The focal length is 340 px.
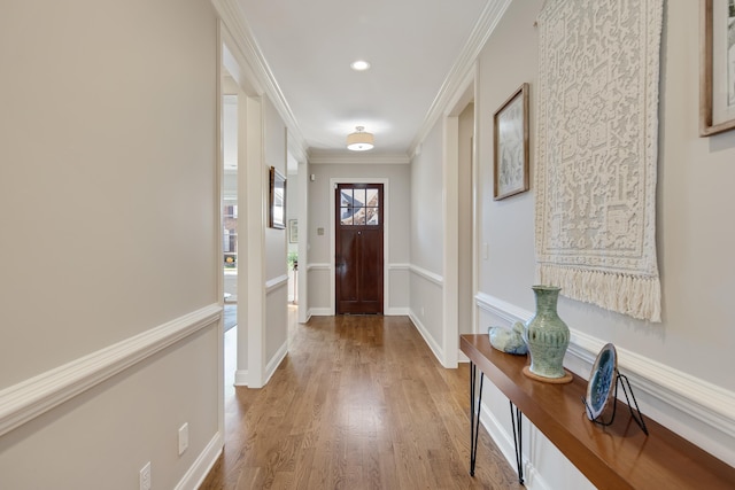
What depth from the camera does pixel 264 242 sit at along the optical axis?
277cm

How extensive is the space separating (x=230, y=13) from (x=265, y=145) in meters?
1.01

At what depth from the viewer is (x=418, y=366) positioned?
10.6 ft

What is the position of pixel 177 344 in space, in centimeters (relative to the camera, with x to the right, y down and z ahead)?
(-81, 42, 145)

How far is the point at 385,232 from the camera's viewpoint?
539 cm

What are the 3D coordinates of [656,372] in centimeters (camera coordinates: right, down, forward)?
(77, 34, 91)

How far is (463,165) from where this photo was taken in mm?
3322

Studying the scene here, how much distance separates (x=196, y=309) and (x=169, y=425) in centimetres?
49

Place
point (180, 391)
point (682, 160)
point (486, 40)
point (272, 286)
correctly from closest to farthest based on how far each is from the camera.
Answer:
point (682, 160), point (180, 391), point (486, 40), point (272, 286)

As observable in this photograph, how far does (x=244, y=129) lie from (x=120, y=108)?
5.44 ft

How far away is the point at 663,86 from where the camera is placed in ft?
2.95

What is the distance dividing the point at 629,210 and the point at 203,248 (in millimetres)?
1726

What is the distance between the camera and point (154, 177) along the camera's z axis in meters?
1.28

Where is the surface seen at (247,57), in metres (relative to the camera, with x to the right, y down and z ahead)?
(-0.80, -1.25, 2.29)

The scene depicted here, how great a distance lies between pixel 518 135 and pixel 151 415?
6.53 ft

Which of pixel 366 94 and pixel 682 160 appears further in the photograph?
pixel 366 94

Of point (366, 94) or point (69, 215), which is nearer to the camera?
point (69, 215)

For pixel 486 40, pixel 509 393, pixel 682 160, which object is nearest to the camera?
pixel 682 160

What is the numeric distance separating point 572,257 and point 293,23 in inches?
79.0

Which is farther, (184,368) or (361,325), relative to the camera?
(361,325)

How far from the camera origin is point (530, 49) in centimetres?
160

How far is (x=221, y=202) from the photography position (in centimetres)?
187

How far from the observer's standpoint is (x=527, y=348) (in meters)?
1.34
